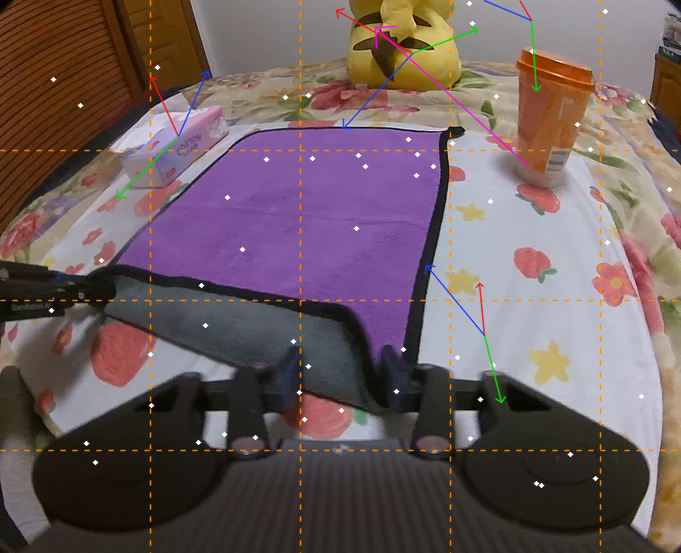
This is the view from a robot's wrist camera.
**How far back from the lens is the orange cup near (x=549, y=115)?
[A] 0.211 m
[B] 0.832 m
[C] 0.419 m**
[A]

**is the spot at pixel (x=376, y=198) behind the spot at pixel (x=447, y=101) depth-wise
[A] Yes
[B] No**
[B]

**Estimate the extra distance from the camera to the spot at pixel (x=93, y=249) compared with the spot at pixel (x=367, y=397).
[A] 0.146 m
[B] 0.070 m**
[A]

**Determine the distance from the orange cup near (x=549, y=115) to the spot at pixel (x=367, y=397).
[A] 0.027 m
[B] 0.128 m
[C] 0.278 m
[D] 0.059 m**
[C]

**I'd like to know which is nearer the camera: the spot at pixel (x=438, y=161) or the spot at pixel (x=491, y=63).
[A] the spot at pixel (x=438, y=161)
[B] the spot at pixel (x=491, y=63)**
[A]

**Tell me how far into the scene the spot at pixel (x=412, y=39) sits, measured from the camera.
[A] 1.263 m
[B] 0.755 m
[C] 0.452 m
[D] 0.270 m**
[C]

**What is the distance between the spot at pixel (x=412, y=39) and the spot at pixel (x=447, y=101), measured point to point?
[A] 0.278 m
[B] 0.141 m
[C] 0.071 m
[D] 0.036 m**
[B]

